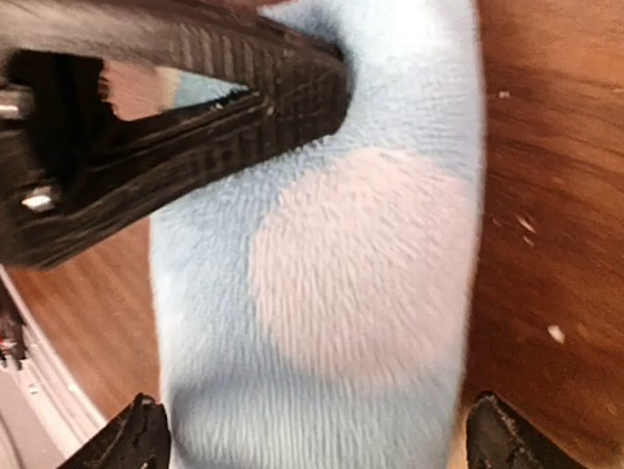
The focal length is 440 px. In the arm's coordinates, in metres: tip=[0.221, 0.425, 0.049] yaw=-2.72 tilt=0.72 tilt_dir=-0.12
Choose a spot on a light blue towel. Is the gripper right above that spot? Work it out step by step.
Light blue towel: pixel (315, 274)
Where the gripper would land: (315, 421)
Offset right in the image: about 0.007 m
Offset up in the image: about 0.040 m
Image right, in the arm's axes = (cos(yaw), sin(yaw)) = (cos(-2.72), sin(-2.72)) = (-0.912, -0.409)
Image up, in the arm's axes = (-sin(yaw), cos(yaw)) = (0.409, -0.912)
Move = offset right * image right + offset up * image up = 0.007 * (-0.912, -0.409) + 0.040 * (0.409, -0.912) = (0.010, -0.039) m
Goal = tip + move = (0.221, 0.425) + (0.010, -0.039) = (0.231, 0.386) m
Length of the move = sqrt(0.010^2 + (-0.039)^2) = 0.040 m
Lined up (within 0.02 m)? 0.040 >= 0.02, so no
